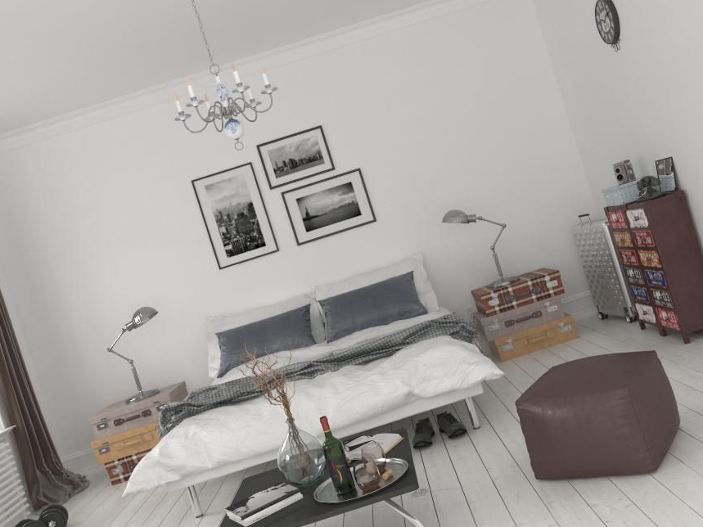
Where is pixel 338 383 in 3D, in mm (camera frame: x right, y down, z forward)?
(-73, 682, 4147)

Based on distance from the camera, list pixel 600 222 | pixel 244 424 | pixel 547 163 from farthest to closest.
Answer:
pixel 547 163 → pixel 600 222 → pixel 244 424

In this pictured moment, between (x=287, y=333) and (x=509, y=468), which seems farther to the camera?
(x=287, y=333)

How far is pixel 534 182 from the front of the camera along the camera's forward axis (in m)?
6.30

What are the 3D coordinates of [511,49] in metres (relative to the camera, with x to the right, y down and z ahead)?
(1.39, -1.87, 6.26)

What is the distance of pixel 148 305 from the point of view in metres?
6.40

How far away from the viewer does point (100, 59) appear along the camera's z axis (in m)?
5.22

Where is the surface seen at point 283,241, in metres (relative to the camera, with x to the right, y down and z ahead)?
(-0.59, -0.19, 6.36)

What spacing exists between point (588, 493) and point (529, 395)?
46 centimetres

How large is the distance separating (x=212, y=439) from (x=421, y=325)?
139cm

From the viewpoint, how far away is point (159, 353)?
6.41 meters

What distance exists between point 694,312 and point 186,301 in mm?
4064

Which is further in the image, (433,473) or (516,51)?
(516,51)

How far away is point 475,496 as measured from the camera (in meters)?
3.22

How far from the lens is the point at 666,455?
2.99m

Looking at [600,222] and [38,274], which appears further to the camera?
[38,274]

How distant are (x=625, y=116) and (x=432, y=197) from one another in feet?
6.00

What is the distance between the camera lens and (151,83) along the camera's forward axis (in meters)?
6.14

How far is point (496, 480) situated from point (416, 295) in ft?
8.34

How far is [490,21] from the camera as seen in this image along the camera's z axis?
6.26 m

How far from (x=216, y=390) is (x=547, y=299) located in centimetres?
264

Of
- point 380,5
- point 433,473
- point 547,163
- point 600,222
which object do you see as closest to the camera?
point 433,473

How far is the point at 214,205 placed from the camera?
20.8 ft
